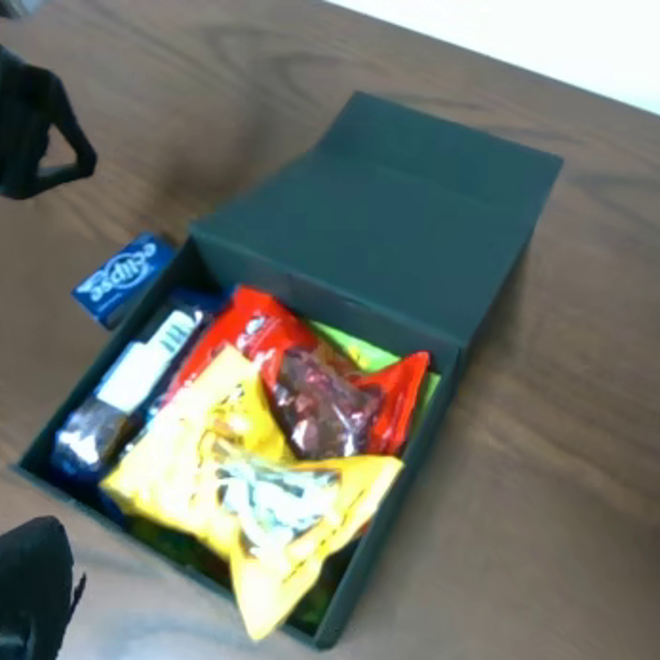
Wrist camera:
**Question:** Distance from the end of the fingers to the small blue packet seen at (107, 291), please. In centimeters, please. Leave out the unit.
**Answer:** 41.6

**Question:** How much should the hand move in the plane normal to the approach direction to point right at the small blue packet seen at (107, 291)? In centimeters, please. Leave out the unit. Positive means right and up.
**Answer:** (-19.2, -8.7)

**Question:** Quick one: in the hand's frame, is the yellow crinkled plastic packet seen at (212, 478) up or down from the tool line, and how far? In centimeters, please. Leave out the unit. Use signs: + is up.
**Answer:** -14.2

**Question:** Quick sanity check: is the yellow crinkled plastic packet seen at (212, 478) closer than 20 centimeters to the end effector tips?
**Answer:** No

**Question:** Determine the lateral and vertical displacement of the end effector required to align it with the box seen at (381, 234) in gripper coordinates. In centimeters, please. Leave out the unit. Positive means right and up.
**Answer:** (1.2, -4.7)

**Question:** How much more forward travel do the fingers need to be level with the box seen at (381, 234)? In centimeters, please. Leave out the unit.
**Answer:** 37.0

